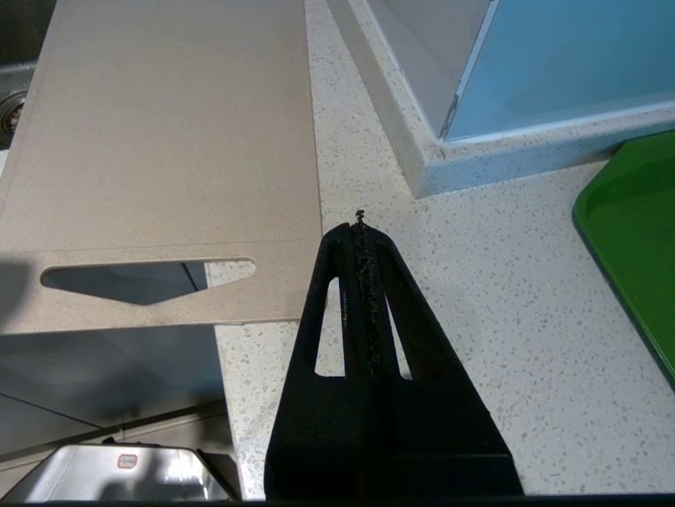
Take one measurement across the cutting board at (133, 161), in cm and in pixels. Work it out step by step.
True size ≈ 25.6 cm
Edge pixels: (3, 169), (315, 152)
Apparent size = √((315 - 3)² + (169 - 152)²) = 312 px
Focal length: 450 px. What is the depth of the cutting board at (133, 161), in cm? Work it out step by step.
Distance = focal length · true size / apparent size = 450 · 25.6 / 312 = 36.9 cm
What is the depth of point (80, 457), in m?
0.855
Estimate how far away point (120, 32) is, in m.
0.445
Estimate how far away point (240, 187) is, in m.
0.360
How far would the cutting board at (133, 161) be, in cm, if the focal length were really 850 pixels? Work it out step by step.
Distance = focal length · true size / apparent size = 850 · 25.6 / 312 = 69.7 cm
